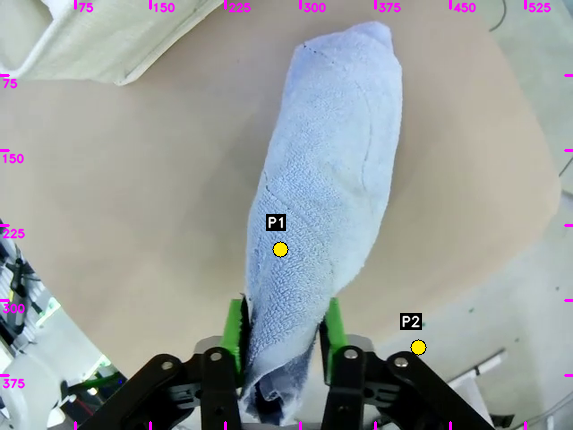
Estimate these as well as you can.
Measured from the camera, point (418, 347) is 141.9 cm away.
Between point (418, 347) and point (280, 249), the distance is 156.0 cm.
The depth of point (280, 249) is 13.2 cm.
